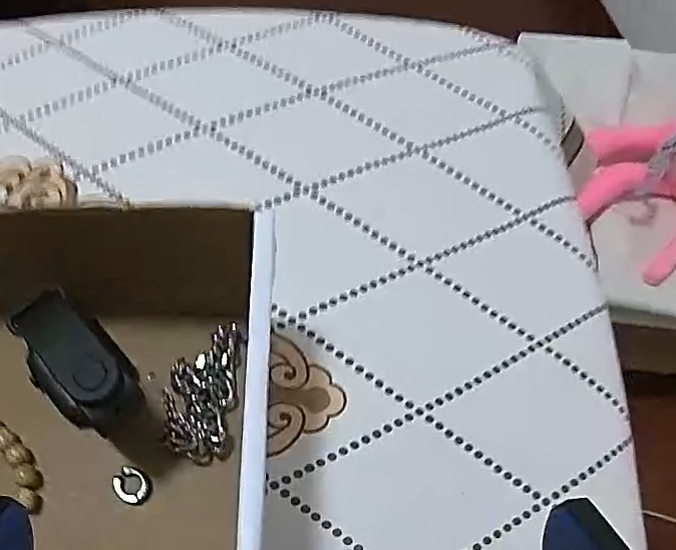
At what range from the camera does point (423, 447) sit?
230 mm

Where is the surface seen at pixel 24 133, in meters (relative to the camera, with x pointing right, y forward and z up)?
(-0.163, 0.290, 0.077)

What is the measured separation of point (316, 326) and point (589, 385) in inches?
4.76

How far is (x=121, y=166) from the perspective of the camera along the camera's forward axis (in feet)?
0.932

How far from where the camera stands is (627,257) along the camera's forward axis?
0.598 m

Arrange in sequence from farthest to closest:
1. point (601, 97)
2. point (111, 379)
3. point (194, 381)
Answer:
point (601, 97) > point (194, 381) > point (111, 379)

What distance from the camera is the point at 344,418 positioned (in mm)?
233

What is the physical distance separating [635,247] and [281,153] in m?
0.467

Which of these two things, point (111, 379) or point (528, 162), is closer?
point (111, 379)

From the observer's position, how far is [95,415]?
0.563ft

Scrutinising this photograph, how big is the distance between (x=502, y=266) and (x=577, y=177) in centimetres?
21.6

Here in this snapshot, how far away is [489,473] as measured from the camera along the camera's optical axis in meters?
0.227

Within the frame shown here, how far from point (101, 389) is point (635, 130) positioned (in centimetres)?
69.0

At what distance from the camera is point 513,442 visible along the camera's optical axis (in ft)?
0.769

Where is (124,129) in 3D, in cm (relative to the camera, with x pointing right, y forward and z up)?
(-10.7, 29.6, 7.5)

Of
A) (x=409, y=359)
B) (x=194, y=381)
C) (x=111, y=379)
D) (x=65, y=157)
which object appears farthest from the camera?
(x=65, y=157)

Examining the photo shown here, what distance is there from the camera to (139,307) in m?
0.235

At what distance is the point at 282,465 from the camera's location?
0.726 ft

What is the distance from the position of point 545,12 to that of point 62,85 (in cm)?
113.9

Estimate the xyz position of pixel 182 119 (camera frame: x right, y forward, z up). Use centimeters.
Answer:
(-7.8, 30.2, 8.0)

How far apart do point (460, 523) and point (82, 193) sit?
8.71 inches

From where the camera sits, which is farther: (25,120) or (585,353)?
(25,120)

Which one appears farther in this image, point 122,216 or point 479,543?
point 479,543
